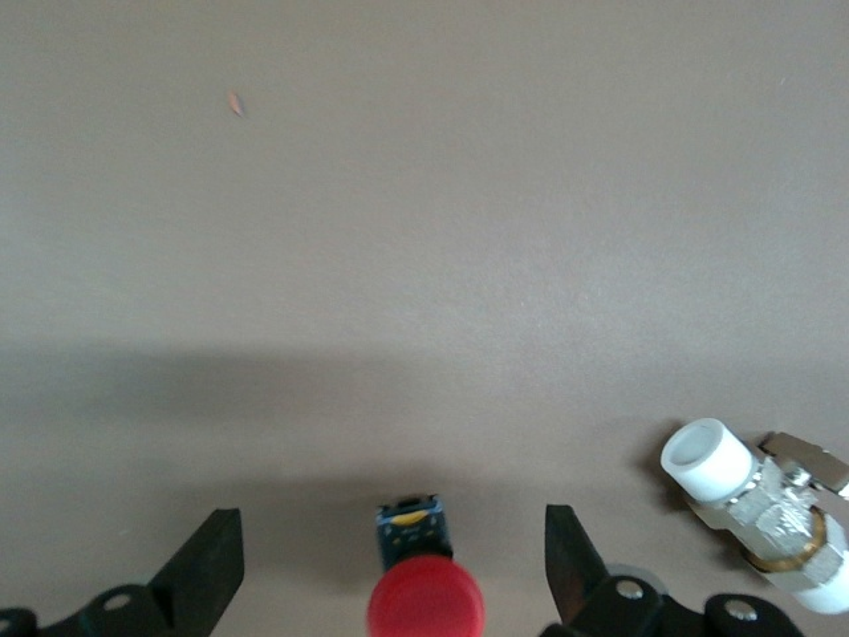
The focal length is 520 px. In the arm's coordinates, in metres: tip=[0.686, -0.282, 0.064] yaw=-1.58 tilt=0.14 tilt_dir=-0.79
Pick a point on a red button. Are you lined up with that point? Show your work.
Red button: pixel (426, 596)
Where the gripper would land: (391, 459)
Offset right in the picture ≈ 0.009 m
Offset up in the picture ≈ -0.027 m
Picture right, in the arm's axes = (cos(yaw), sin(yaw)) = (cos(-1.58), sin(-1.58)) = (-0.009, -1.000)
Picture up, in the arm's axes = (-sin(yaw), cos(yaw)) = (1.000, -0.009)
Move = offset right · picture right + offset up · picture up = 0.009 · (-0.009, -1.000) + (-0.027) · (1.000, -0.009) = (-0.027, -0.009) m
Goal = tip + move = (0.686, -0.282) + (-0.027, -0.009) = (0.659, -0.291) m
Distance to move = √((-0.027)² + (-0.009)²) = 0.028 m
Lined up (within 0.02 m)? 0.028 ≥ 0.02, so no
